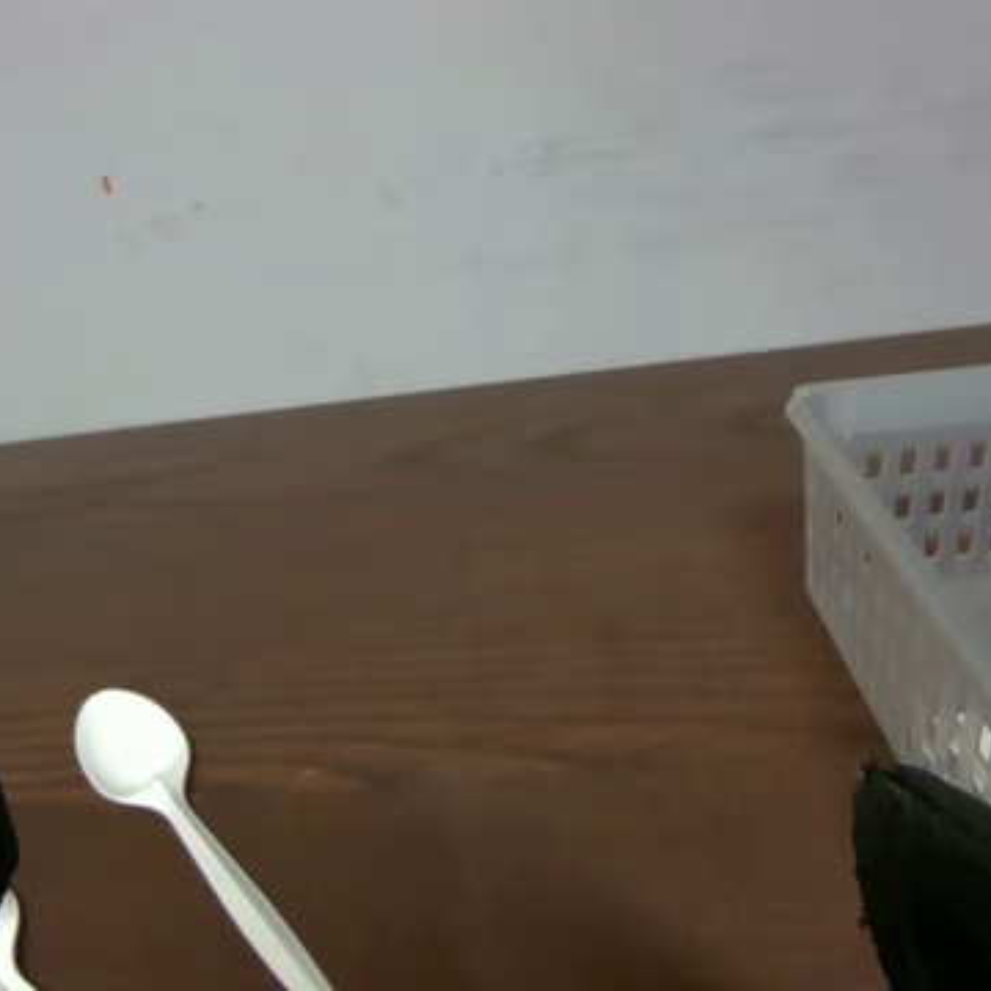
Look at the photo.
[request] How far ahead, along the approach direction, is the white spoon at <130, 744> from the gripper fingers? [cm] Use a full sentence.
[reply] Ignoring sideways offset, the white spoon at <130, 744> is ahead of the fingertips along the gripper's axis by 19.2cm.
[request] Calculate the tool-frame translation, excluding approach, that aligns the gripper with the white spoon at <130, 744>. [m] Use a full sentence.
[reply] The alignment correction needed for the white spoon at <130, 744> in the gripper frame is 0.111m left and 0.161m down.
